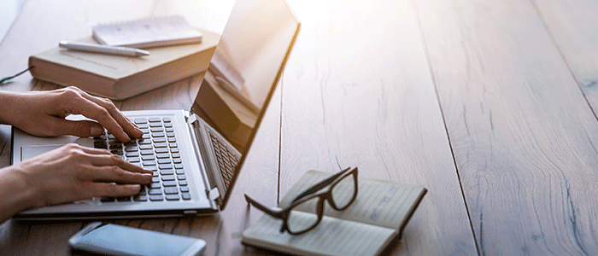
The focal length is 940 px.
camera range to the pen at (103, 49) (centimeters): 127
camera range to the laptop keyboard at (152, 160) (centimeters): 103
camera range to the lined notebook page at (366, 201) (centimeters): 96
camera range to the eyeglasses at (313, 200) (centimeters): 95
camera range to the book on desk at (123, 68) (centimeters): 123
